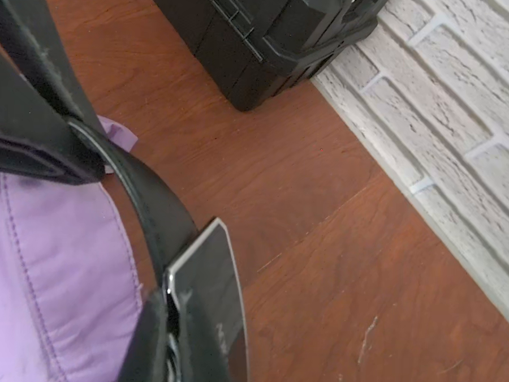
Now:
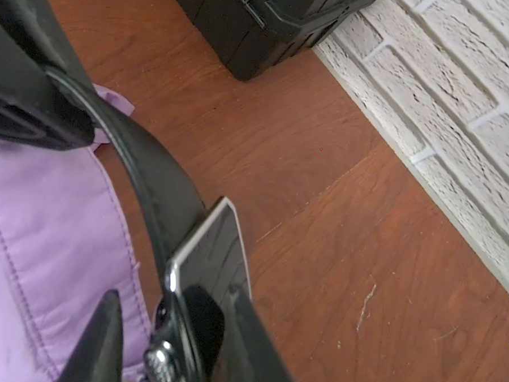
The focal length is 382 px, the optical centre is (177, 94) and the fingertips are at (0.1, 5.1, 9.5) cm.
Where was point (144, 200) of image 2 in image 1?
[147, 229]
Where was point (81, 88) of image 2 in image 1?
[94, 133]
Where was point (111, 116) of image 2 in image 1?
[119, 157]
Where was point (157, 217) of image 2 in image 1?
[158, 244]
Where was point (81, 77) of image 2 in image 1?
[93, 122]
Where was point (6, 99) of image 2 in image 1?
[36, 146]
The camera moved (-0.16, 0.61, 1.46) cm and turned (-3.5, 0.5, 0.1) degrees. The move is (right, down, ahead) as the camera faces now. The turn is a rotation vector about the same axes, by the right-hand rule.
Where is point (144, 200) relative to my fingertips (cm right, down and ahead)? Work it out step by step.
Match in image 1: (147, 229)
Lens distortion: small, but non-square pixels can throw off triangulation
Depth by eye ~ 9.0 cm
Right of the camera ~ -0.8 cm
Down from the camera ~ 2.3 cm
Offset = (right, down, depth) - fingertips = (-0.8, 2.3, 9.0) - (0.1, 5.1, 9.5) = (-0.9, -2.8, -0.5) cm
Would the fingertips close on that exact spot? no
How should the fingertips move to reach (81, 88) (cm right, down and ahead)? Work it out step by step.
Match in image 1: (94, 133)
Lens distortion: small, but non-square pixels can throw off triangulation
Depth by eye ~ 9.0 cm
Right of the camera = (x - centre x) * depth / focal length = (81 - 177) * 9.0 / 382 = -2.3 cm
Down from the camera = (y - centre y) * depth / focal length = (88 - 94) * 9.0 / 382 = -0.1 cm
Offset = (right, down, depth) - fingertips = (-2.3, -0.1, 9.0) - (0.1, 5.1, 9.5) = (-2.4, -5.2, -0.5) cm
Would the fingertips close on that exact spot? no
